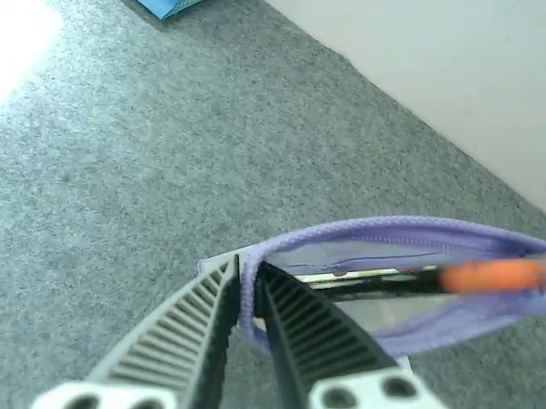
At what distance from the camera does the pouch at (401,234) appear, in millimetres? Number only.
144
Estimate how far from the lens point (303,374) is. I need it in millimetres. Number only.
84
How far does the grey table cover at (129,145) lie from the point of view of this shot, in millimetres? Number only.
333
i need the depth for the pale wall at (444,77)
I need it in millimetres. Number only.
445
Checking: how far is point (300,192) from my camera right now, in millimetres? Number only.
375
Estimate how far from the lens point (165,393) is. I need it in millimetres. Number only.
73
